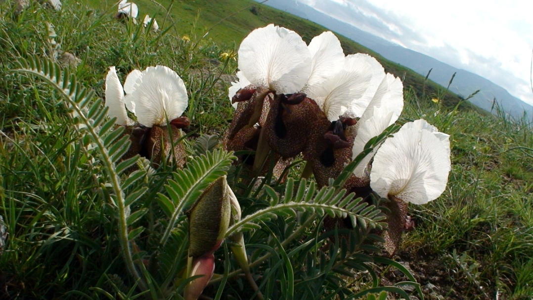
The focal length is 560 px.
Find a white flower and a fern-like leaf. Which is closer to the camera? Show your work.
White flower: pixel (377, 117), depth ~ 40.8 cm
Fern-like leaf: pixel (93, 134), depth ~ 32.9 cm
Depths: 32.9 < 40.8
Closer to the camera: fern-like leaf
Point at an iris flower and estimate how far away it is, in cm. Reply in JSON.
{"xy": [409, 174], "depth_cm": 41.2}
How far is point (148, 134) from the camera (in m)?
0.478
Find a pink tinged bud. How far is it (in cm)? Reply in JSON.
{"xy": [210, 218], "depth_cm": 33.6}
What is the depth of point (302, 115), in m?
0.441
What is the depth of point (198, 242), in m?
0.344
